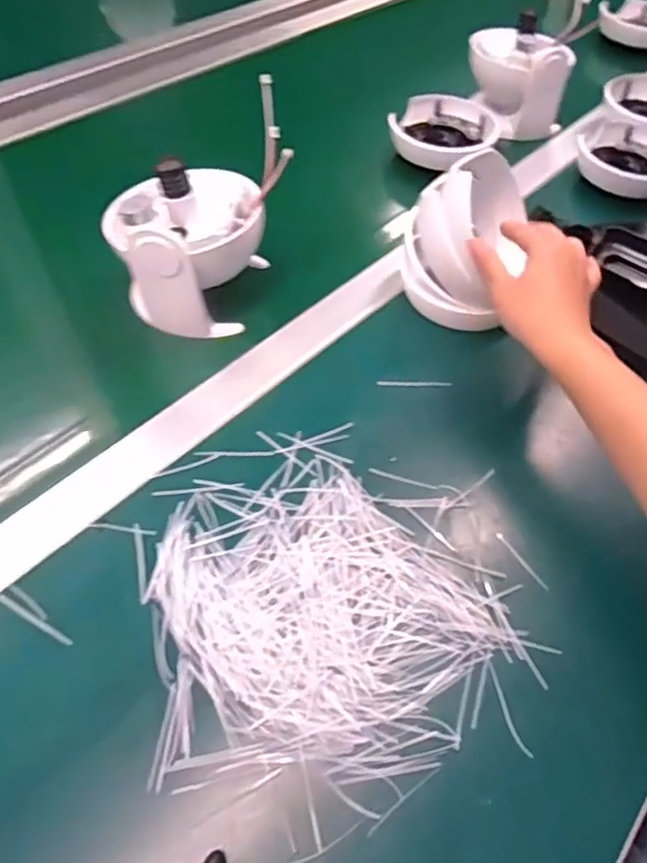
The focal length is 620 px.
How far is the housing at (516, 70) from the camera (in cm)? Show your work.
Endpoints: (522, 14), (521, 142)
True size ≈ 14.9 cm
Apparent size = √((522 − 521)² + (142 − 14)²) = 128 px
Distance = focal length × true size / apparent size = 620 × 14.9 / 128 = 72.2 cm
